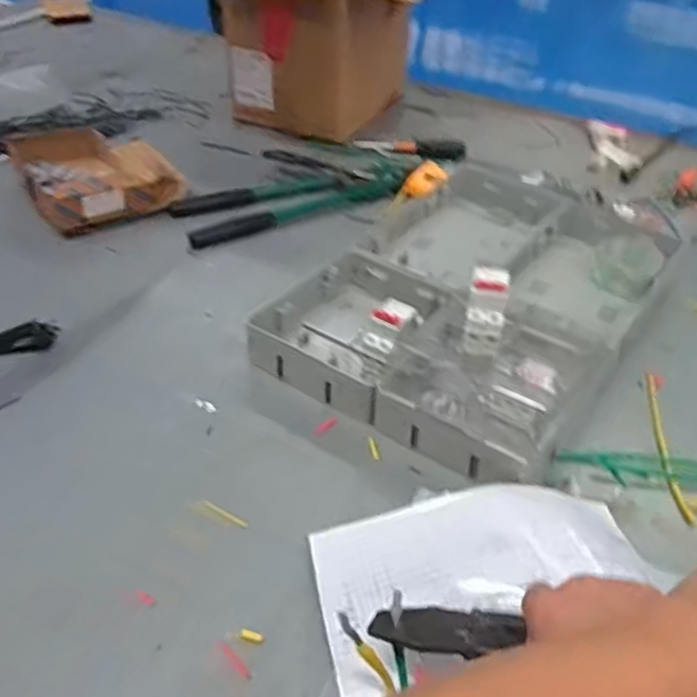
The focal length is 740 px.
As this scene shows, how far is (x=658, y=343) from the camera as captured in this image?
88.6 cm

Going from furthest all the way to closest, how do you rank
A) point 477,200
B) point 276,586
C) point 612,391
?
point 477,200 > point 612,391 > point 276,586

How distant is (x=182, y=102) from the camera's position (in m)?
1.402

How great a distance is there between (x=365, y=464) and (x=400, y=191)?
0.537 metres

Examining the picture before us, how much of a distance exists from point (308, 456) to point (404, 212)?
45.9cm

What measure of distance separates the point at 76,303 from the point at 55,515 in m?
0.348

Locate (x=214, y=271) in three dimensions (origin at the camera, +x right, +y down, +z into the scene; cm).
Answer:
(-17.9, -10.4, 100.0)

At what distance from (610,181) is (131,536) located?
0.955m

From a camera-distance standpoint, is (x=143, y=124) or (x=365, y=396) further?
(x=143, y=124)

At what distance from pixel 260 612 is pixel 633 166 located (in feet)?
3.300

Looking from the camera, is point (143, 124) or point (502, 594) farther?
point (143, 124)

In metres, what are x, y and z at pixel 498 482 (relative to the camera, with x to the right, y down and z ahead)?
(0.139, 0.123, 0.677)

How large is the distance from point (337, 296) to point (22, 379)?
1.223 ft

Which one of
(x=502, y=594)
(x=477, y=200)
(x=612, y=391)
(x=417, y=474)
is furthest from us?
(x=477, y=200)

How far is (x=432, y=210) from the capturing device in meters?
1.086

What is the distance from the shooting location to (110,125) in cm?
133.5

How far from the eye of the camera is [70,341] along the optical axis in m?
0.883

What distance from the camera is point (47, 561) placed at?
0.641 metres

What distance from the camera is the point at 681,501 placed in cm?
70.4

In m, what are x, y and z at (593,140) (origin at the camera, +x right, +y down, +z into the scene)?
(0.450, -0.381, 1.323)

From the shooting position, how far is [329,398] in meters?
0.797

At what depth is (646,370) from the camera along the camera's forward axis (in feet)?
2.771
